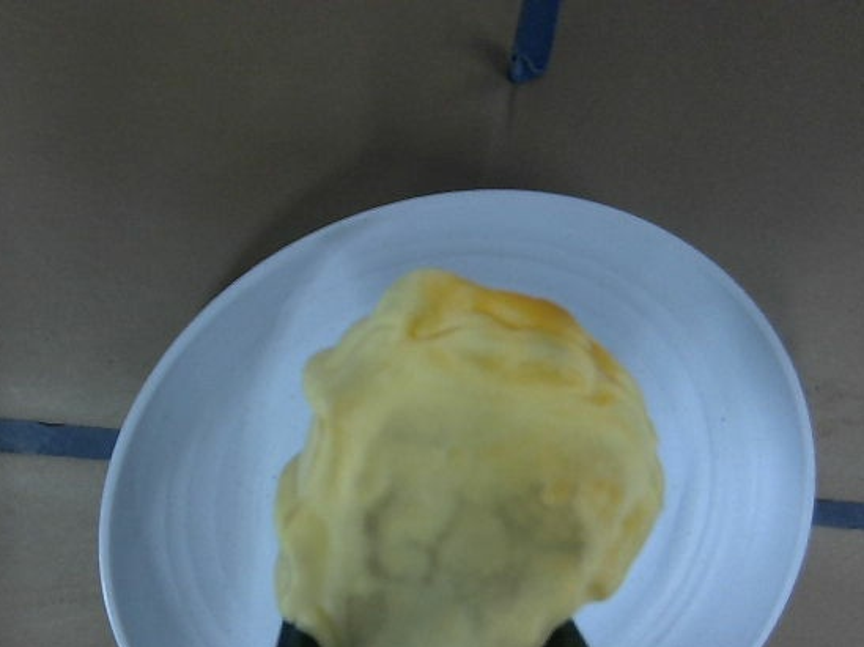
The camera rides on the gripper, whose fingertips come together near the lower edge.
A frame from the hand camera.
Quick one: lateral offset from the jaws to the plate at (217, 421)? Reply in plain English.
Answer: Around 2.1 inches left.
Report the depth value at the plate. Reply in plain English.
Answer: 7.8 inches from the camera.
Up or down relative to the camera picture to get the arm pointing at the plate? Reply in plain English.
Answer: Shift up.
